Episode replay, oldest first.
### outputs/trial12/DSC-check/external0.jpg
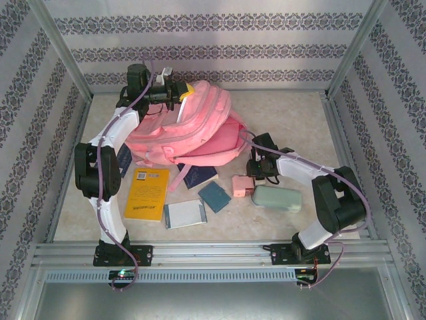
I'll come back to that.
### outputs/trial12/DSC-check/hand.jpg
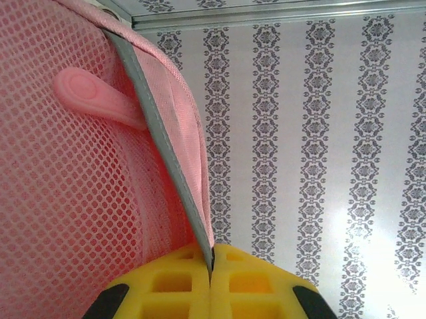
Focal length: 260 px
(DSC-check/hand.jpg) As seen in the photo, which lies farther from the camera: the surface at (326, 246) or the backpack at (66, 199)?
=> The surface at (326, 246).
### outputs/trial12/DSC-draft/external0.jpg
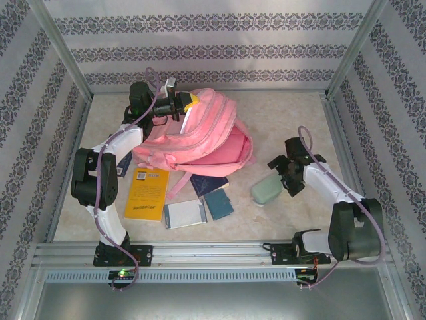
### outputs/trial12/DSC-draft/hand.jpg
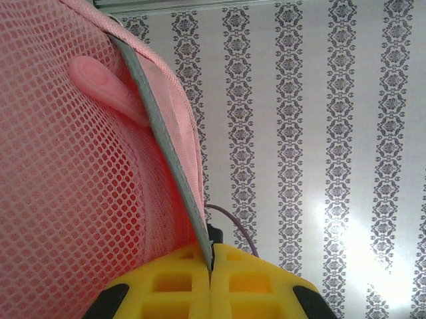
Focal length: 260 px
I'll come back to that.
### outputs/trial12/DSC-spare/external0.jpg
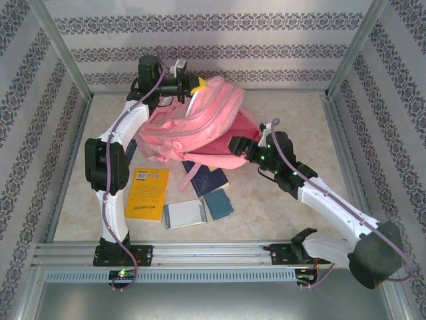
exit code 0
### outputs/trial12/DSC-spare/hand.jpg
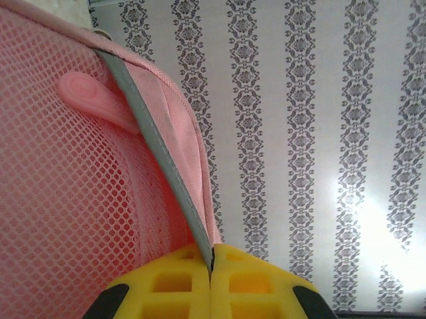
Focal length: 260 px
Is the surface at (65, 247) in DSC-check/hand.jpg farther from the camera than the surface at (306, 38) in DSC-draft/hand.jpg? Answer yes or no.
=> No.
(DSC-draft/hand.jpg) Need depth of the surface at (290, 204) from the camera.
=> Approximately 768 millimeters.
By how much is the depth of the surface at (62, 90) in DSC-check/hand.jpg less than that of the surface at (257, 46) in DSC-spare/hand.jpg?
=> 566 millimeters.
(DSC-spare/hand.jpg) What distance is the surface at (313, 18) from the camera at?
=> Approximately 604 millimeters.
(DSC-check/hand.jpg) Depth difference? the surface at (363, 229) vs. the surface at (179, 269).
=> Approximately 670 millimeters.
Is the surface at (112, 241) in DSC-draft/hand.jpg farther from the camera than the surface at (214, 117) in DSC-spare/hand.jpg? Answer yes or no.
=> No.
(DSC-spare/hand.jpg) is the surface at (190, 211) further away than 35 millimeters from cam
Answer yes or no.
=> Yes.
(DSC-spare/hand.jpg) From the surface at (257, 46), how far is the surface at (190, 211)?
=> Approximately 646 millimeters.
